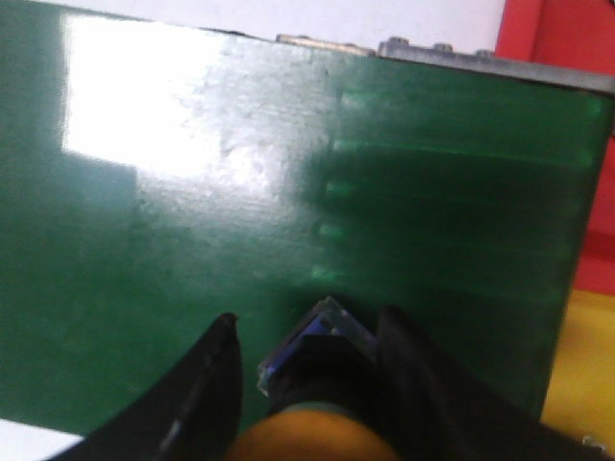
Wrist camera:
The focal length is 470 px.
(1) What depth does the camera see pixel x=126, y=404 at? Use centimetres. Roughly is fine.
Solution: About 17 centimetres.
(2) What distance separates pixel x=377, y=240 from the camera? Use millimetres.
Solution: About 157 millimetres.
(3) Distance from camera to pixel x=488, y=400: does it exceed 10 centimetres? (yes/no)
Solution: No.
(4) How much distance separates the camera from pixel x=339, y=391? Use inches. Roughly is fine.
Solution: About 4 inches.
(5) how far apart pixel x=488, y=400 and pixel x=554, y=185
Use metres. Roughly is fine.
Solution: About 0.10 metres.
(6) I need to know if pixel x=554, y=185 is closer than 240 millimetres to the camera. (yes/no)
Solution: Yes.
